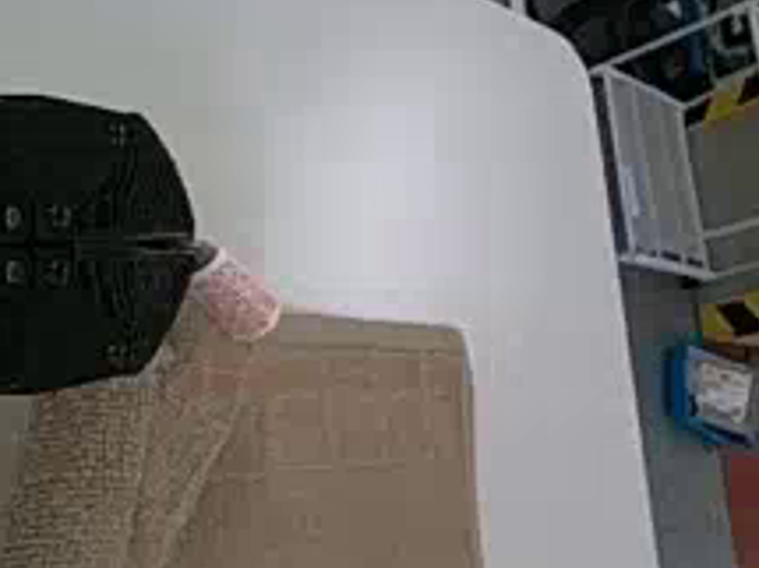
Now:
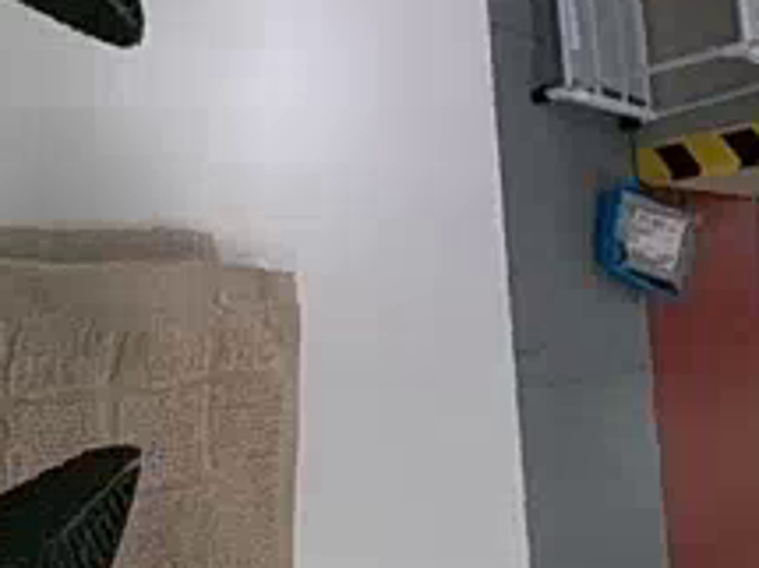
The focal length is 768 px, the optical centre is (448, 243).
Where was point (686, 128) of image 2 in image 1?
[745, 287]
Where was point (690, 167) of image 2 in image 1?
[751, 323]
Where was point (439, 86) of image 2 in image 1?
[580, 251]
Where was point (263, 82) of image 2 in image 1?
[482, 250]
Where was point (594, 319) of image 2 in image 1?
[669, 473]
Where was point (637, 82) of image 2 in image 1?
[694, 246]
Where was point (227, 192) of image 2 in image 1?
[467, 318]
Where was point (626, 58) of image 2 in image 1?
[683, 225]
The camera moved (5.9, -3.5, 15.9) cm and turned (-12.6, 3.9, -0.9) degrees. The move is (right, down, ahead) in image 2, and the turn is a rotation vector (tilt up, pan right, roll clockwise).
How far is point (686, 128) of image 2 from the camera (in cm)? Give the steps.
In image 1: (745, 287)
Lens distortion: small
With the camera's turn undone = (745, 287) rotated by (12.6, -3.9, 0.9) degrees = (690, 122)
Parallax in y = 122 − 128 = -6 px, too small to triangulate
Estimated depth ≈ 192.5 cm
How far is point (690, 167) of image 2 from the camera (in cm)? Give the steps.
In image 1: (751, 323)
Lens distortion: small
With the camera's turn undone = (751, 323) rotated by (12.6, -3.9, 0.9) degrees = (692, 158)
Parallax in y = 158 − 167 = -9 px, too small to triangulate
Estimated depth ≈ 196.9 cm
